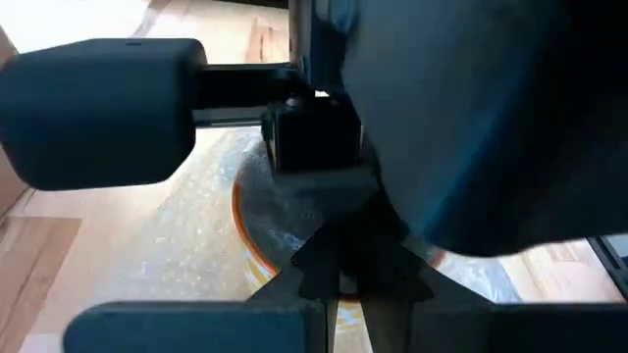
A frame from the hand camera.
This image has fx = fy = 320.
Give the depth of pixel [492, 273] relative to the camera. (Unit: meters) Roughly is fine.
0.22 m
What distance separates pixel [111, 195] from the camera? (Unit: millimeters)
220 mm
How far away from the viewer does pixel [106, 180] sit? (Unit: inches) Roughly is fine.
3 in
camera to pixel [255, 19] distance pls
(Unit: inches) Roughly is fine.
16 in
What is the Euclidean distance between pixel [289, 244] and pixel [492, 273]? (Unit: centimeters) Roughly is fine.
17 cm
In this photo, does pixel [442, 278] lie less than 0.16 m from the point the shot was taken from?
yes
